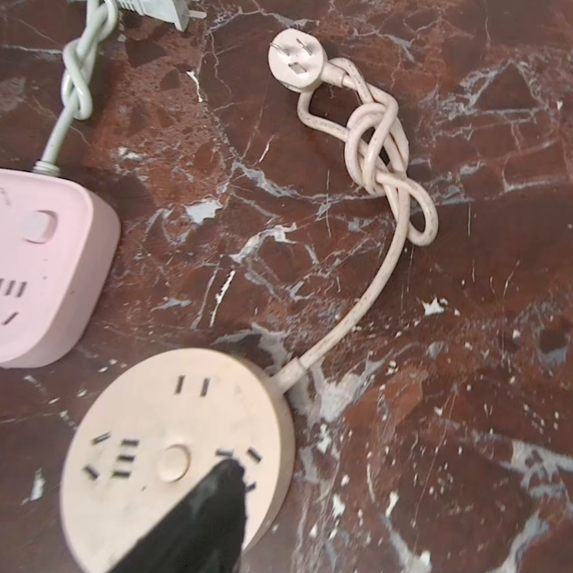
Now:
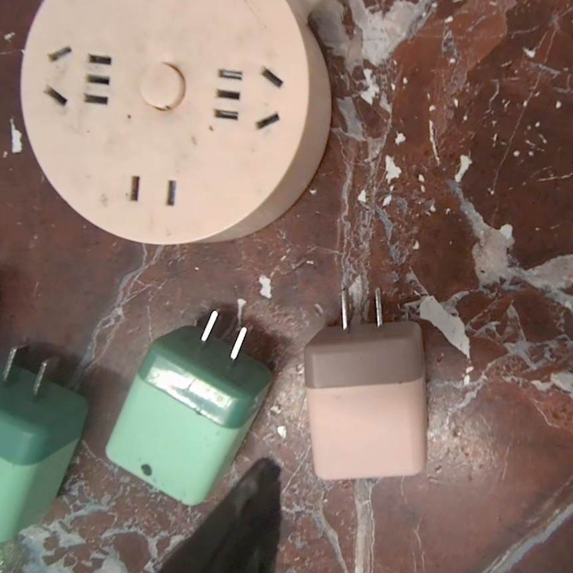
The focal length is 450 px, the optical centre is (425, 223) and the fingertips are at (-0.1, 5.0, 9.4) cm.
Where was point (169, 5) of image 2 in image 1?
[187, 402]
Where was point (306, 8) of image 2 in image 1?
[282, 391]
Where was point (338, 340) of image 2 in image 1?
out of view
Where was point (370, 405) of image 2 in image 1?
out of view
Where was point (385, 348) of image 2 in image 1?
out of view
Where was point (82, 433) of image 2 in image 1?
out of view
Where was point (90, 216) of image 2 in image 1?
[95, 572]
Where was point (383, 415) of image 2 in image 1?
out of view
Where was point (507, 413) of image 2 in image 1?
out of view
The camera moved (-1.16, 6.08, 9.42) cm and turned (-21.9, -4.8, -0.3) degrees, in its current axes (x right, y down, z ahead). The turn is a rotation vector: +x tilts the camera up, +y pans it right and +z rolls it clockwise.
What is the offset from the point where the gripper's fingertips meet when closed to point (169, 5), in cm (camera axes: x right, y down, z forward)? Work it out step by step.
Same point in image 1: (187, 402)
Lens distortion: small, but non-square pixels can throw off triangulation
Depth by eye: about 15.3 cm
Right of the camera: about -8.7 cm
Down from the camera: about -7.0 cm
From the fingertips = (right, down, depth) - fingertips = (-8.7, -7.0, 15.3) - (-0.1, 5.0, 9.4) = (-8.6, -12.0, 5.9) cm
Between the fingers? no
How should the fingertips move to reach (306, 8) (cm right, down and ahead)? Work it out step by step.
Same point in image 1: (282, 391)
Lens distortion: small, but non-square pixels can throw off triangulation
Depth by eye: about 16.5 cm
Right of the camera: about -4.3 cm
Down from the camera: about -7.4 cm
From the fingertips = (right, down, depth) - fingertips = (-4.3, -7.4, 16.5) - (-0.1, 5.0, 9.4) = (-4.2, -12.4, 7.1) cm
Between the fingers? no
